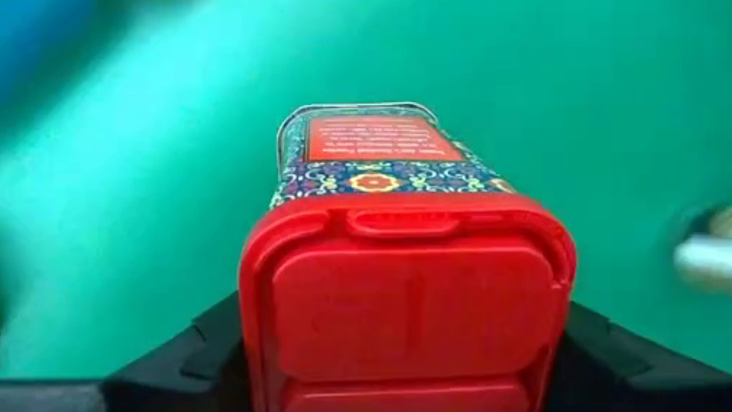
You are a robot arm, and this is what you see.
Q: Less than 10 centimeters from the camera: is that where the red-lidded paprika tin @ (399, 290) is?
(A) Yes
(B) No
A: (A)
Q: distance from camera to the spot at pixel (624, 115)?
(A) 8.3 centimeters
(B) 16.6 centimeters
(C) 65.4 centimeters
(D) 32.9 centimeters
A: (D)
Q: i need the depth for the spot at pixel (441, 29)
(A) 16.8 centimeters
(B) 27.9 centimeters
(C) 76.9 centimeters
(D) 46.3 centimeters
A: (B)
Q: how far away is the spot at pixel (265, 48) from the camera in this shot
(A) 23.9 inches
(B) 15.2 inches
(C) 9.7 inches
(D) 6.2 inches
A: (C)
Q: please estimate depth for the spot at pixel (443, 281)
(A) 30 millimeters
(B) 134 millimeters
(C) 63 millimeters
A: (C)
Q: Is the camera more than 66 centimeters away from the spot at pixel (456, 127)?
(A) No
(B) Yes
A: (A)
